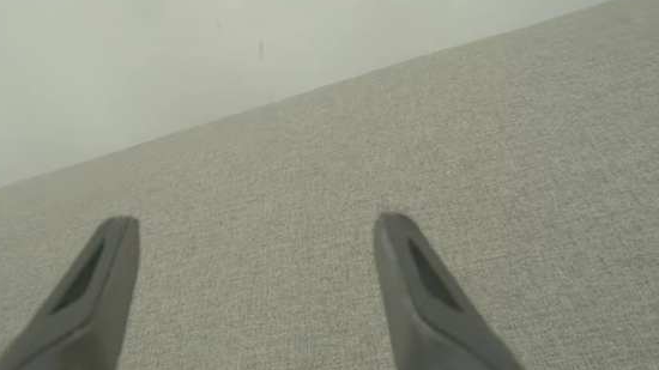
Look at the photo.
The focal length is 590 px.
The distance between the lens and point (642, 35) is 0.375 m.
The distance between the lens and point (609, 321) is 0.208 m.
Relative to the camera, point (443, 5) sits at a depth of 0.606 m.
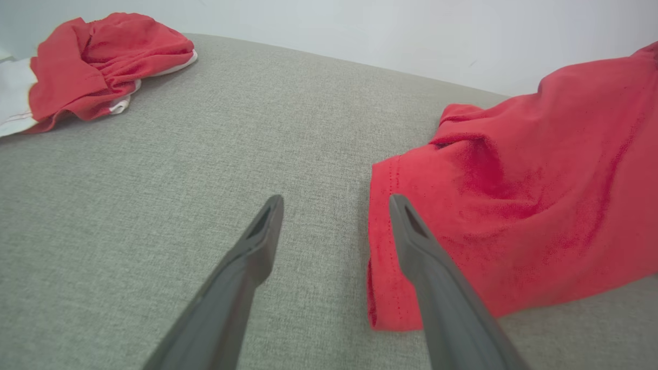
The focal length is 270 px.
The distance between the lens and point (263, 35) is 0.574 m.
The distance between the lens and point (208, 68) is 0.304 m.
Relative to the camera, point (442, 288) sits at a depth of 0.067 m.
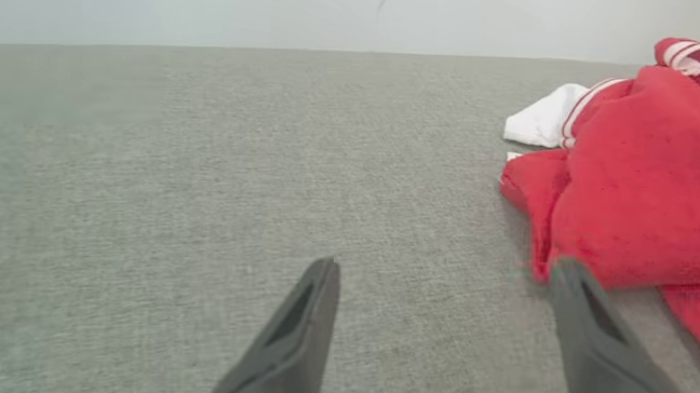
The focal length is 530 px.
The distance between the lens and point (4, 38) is 0.558 m.
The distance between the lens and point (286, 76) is 0.364 m.
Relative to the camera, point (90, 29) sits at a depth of 0.568 m.
